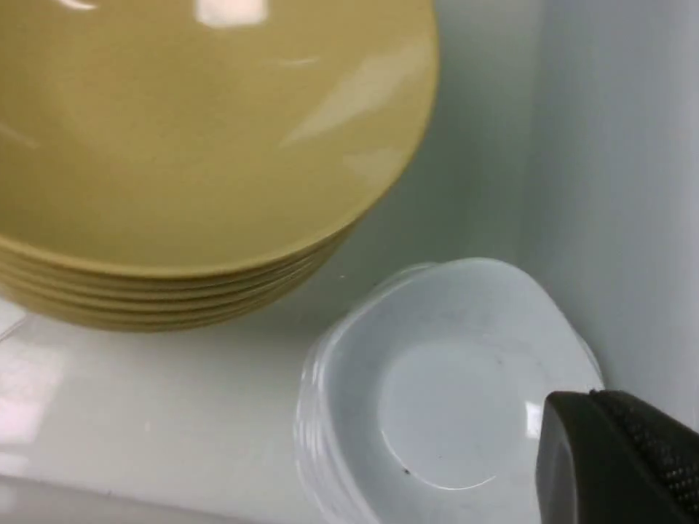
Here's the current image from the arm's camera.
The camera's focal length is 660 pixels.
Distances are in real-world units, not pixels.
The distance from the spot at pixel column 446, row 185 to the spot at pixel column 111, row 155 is 22.4 centimetres.
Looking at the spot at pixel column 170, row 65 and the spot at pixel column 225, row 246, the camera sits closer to the spot at pixel column 225, row 246.
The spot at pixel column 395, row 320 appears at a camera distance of 29.6 centimetres.
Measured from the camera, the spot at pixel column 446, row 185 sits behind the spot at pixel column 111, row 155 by 15.0 centimetres.
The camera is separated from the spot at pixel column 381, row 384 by 30.1 centimetres.
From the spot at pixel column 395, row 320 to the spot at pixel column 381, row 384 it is 3.1 centimetres.
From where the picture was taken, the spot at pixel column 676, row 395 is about 28.0 centimetres away.
